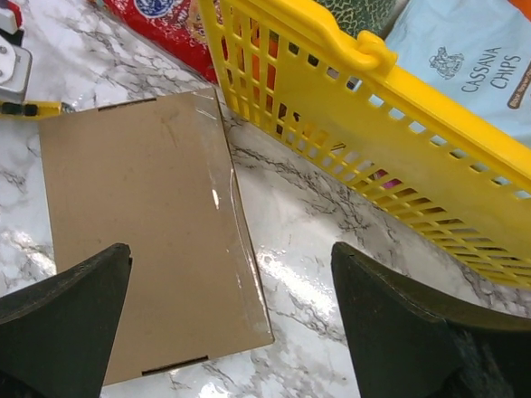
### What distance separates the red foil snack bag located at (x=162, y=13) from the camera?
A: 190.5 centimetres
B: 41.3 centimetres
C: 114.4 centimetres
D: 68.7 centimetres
B

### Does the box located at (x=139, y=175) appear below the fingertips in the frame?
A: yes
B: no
B

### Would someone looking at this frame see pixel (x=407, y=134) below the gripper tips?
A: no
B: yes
A

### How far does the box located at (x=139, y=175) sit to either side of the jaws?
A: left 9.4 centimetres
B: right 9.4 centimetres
A

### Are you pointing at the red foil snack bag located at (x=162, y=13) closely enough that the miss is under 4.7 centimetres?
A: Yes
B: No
B

